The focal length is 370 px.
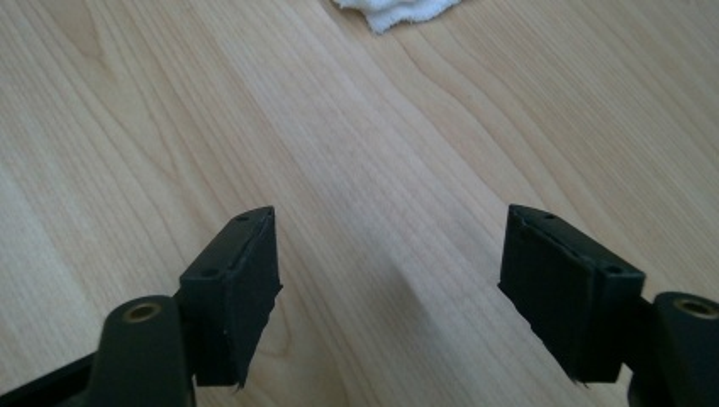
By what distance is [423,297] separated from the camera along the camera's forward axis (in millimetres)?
129

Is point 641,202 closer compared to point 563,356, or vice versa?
point 563,356

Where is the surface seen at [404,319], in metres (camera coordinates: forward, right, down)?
(0.125, 0.016, 0.039)

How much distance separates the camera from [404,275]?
13.0 centimetres

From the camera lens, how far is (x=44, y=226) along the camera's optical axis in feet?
0.358

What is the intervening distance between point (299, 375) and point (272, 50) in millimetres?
120

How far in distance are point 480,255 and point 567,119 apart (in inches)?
3.33

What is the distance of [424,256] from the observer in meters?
0.134

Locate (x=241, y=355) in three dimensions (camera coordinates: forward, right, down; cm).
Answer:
(6.8, -2.2, 2.8)

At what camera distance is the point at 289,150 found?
13.4cm

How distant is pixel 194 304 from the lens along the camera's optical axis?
6.4cm

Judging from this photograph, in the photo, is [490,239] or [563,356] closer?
[563,356]

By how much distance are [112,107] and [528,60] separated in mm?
178

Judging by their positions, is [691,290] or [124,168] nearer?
[124,168]

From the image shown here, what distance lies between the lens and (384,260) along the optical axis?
0.425 feet

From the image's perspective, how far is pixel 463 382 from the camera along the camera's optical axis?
4.85 inches

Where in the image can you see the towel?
(399, 11)

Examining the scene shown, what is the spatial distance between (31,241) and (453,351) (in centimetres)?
13.6
